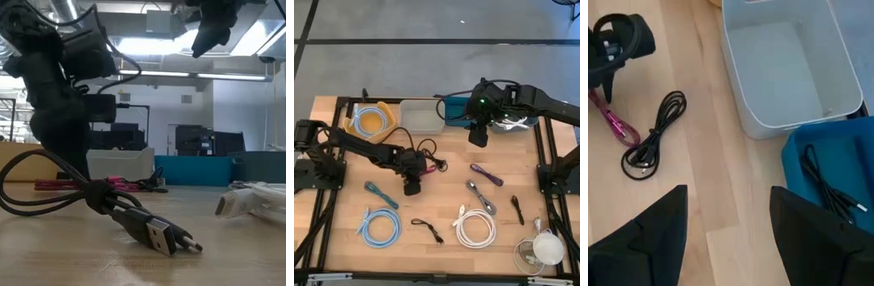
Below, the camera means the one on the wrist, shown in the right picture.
- Relative to the gripper, where exactly is the white bin seen at column 791, row 71: left/right, above/below, ahead/behind?
- Should be 11.9 cm to the right, 2.3 cm up and 33.2 cm forward.
